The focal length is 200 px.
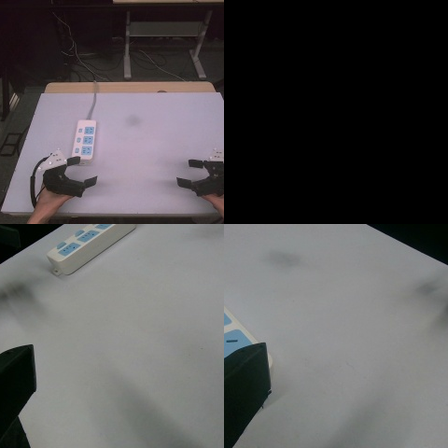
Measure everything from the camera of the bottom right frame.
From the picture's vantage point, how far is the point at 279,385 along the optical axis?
175mm

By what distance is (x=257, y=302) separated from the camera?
246mm

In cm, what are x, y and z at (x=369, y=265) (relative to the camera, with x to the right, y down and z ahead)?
(6.6, -14.0, 39.8)

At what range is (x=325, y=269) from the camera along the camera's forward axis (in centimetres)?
34.5

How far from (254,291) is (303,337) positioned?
3.78 inches

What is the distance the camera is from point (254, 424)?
15.0 cm

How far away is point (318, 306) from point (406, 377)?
0.139 m

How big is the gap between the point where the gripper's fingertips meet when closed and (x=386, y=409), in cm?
9.4

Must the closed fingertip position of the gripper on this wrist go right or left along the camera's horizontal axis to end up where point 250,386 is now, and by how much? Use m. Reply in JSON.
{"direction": "left", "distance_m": 0.048}

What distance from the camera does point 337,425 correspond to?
161 millimetres

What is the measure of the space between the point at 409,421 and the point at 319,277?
0.240 m

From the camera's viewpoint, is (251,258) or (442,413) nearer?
(442,413)

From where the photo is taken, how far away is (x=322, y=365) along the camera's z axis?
0.200 meters

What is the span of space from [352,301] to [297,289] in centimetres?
7.9

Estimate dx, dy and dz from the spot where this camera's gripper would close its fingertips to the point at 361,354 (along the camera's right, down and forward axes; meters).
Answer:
(0.011, 0.013, 0.110)

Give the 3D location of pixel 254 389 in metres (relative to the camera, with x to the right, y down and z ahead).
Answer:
(-0.031, 0.020, 0.078)

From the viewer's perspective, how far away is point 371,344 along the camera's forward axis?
0.238 m

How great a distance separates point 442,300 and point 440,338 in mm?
124

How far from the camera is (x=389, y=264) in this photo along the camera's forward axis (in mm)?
427

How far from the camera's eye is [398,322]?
0.924 ft

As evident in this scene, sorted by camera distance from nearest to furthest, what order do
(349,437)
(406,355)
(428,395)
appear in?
(349,437)
(428,395)
(406,355)

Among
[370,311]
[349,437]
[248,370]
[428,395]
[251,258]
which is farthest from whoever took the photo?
[251,258]

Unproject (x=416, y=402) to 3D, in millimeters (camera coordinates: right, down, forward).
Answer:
(79, 65, 192)

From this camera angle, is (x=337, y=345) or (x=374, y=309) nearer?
(x=337, y=345)

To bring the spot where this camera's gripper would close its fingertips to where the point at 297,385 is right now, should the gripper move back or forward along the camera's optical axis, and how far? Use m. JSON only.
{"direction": "forward", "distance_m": 0.066}

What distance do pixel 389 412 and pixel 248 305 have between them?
19.1cm
